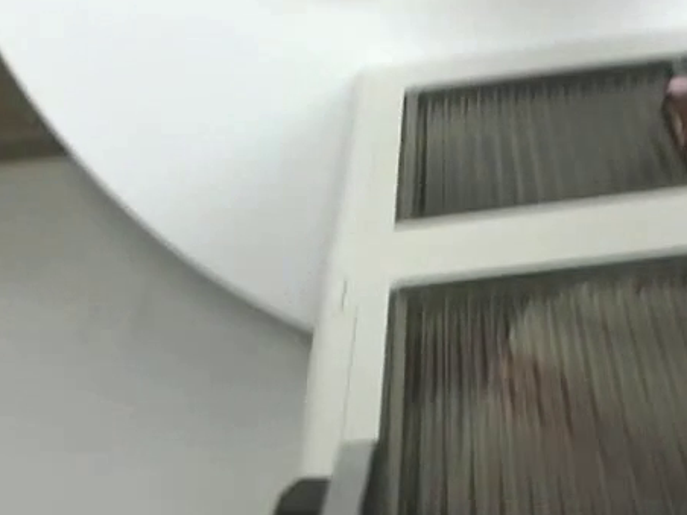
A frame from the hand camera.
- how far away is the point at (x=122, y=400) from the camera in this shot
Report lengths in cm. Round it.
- 112 cm
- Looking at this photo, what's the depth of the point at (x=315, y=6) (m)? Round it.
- 0.82 m
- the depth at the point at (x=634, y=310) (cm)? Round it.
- 52 cm
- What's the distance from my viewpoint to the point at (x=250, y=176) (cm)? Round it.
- 89 cm
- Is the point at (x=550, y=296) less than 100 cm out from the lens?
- yes
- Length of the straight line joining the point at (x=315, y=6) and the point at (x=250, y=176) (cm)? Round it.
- 15 cm
